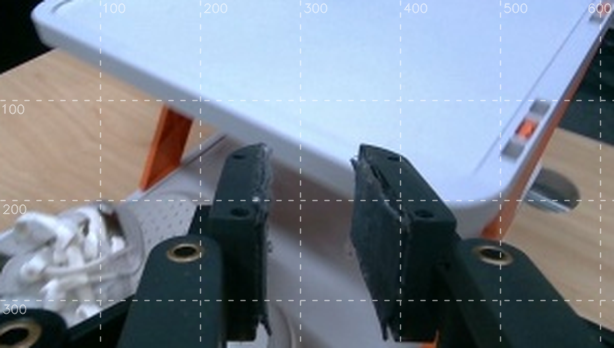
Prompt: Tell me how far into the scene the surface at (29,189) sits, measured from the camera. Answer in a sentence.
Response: The surface at (29,189) has a depth from the camera of 364 mm.

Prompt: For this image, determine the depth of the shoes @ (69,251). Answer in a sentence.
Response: Relative to the camera, the shoes @ (69,251) sits at a depth of 163 mm.

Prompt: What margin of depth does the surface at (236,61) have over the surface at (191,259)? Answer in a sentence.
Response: The extra depth of the surface at (236,61) over the surface at (191,259) is 123 mm.

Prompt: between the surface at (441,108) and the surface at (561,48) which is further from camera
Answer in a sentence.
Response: Comparing the surface at (441,108) with the surface at (561,48), the object at greater depth is the surface at (561,48).

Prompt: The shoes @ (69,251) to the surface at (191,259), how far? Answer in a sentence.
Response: distance from the shoes @ (69,251) to the surface at (191,259) is roughly 120 mm

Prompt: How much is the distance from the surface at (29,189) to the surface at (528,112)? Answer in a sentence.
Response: The straight-line distance between the surface at (29,189) and the surface at (528,112) is 374 mm.

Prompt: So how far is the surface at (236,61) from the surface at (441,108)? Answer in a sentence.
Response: From the surface at (236,61) to the surface at (441,108) it is 87 mm.

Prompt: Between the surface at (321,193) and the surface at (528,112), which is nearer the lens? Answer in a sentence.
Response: Looking at the surface at (528,112) and the surface at (321,193), what sits nearer the lens is the surface at (528,112).

